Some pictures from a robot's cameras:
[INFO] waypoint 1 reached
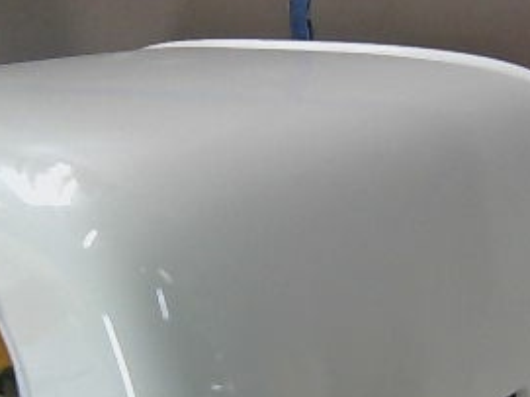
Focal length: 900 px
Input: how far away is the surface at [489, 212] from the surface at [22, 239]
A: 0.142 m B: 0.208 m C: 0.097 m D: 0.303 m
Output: C
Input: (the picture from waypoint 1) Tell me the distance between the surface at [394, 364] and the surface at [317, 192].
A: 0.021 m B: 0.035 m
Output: B
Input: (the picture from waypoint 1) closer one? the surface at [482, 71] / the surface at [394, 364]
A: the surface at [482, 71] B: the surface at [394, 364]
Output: B
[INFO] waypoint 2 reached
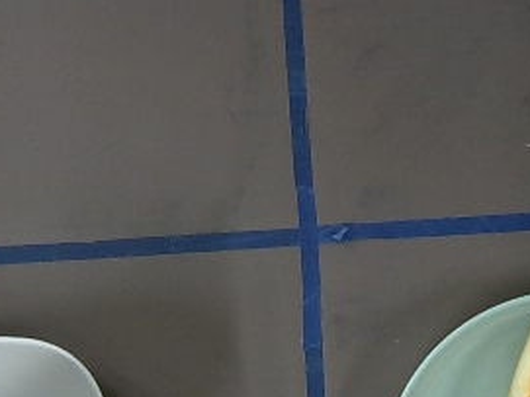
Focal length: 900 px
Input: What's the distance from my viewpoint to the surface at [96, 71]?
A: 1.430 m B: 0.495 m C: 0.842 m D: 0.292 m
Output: B
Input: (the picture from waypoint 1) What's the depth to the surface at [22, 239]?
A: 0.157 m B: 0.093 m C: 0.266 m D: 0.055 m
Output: A
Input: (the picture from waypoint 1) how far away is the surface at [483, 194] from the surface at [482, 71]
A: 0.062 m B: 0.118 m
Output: A
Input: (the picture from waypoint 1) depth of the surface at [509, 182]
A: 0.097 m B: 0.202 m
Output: B
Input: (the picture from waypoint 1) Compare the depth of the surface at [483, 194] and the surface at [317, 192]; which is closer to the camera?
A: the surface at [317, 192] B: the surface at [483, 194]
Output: A
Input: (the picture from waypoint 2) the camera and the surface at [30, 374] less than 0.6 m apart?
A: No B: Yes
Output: B
